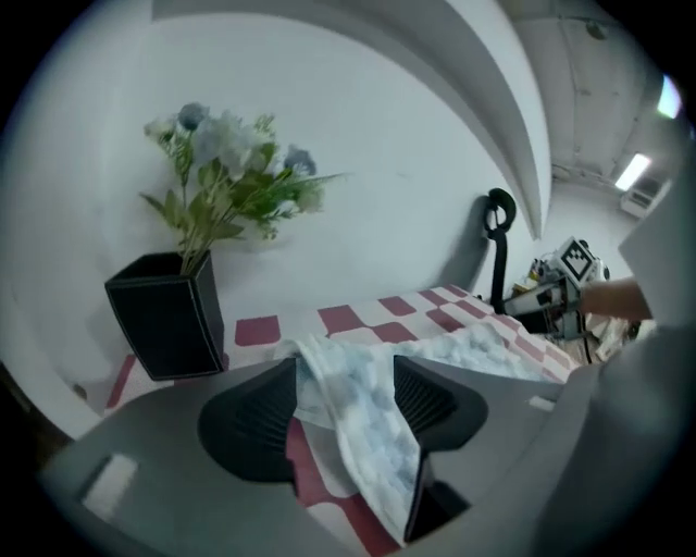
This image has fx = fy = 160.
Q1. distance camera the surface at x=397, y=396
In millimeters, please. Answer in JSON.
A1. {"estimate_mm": 84}

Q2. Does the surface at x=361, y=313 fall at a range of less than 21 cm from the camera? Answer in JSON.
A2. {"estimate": false}

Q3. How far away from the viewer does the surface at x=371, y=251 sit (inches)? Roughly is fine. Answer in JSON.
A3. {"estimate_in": 15}

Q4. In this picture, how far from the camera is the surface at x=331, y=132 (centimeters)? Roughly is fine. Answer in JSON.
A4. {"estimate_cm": 23}

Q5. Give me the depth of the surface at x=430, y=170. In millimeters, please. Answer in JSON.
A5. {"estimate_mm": 368}

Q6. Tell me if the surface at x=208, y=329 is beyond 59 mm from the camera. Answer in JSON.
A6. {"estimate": true}

